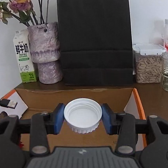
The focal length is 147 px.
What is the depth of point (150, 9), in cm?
49.5
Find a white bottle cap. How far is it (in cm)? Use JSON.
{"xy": [82, 115], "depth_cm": 12.8}
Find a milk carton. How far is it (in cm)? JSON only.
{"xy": [25, 60], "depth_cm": 60.1}
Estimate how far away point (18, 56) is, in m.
0.596
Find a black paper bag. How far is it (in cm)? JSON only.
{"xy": [96, 36], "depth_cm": 48.5}
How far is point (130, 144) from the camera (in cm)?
6.1
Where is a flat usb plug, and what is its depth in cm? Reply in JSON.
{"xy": [9, 104], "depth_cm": 16.2}
